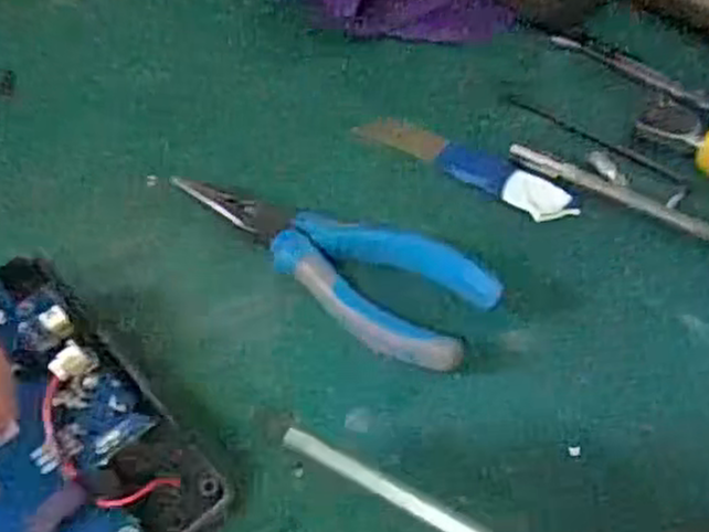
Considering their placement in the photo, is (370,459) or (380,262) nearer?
(370,459)

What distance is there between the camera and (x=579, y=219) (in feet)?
1.223

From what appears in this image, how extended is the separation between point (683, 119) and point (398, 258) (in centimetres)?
15.5

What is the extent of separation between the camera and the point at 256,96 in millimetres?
427

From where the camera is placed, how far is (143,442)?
0.956 feet

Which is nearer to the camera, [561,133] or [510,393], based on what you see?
[510,393]

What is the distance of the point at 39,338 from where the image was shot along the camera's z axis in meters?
0.305

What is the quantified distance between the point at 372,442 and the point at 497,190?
137 millimetres

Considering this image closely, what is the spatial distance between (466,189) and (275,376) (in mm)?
128

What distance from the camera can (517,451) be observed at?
30.5 cm

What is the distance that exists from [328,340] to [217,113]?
14.7 centimetres

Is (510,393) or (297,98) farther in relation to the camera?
(297,98)

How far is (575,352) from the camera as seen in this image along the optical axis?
1.081 ft

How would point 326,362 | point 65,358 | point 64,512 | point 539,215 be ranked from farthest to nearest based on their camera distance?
1. point 539,215
2. point 326,362
3. point 65,358
4. point 64,512

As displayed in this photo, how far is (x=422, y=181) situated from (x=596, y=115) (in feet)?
0.297

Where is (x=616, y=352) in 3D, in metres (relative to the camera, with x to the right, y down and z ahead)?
(0.103, 0.034, 0.329)

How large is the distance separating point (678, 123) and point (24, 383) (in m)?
0.304

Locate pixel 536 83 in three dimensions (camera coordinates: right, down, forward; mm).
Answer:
(89, -89, 421)

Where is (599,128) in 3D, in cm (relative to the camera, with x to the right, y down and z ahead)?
(11.5, -6.4, 40.0)

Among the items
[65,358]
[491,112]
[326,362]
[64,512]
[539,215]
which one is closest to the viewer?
[64,512]

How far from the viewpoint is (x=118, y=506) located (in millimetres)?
277

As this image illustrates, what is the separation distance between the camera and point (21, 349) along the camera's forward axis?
30.2 centimetres

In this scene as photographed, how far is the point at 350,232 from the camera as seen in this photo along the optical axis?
35.2cm
